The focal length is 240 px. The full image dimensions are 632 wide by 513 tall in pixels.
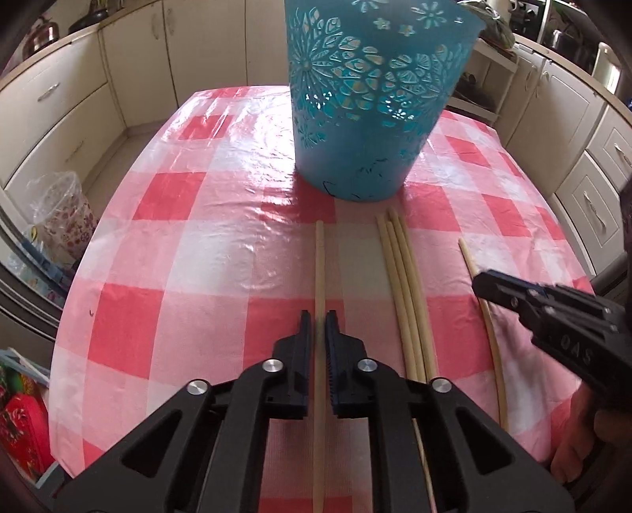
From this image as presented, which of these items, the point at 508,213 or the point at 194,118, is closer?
the point at 508,213

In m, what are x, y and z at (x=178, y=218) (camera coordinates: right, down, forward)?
(-0.102, -0.028, 0.161)

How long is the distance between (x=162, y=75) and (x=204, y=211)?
3.851 ft

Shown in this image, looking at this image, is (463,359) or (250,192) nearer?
(463,359)

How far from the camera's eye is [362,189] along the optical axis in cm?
17.3

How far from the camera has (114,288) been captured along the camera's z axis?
0.124 m

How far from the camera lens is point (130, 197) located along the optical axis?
0.542 ft

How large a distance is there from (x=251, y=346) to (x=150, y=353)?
2.43 inches

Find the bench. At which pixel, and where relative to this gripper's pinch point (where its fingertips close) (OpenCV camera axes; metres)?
[178,245], offset (-0.093, -0.042, 0.018)

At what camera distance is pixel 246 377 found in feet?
0.232

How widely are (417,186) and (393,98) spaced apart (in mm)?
114

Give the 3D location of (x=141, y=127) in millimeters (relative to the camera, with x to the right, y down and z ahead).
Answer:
(-950, -709, 941)

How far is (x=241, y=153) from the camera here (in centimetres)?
20.6

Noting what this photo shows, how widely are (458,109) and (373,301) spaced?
1034mm

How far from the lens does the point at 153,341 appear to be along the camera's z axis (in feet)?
0.368

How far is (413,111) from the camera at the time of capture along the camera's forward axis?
115mm

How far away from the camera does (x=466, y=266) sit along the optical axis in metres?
0.161

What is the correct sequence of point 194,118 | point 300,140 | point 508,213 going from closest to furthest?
point 300,140 < point 508,213 < point 194,118
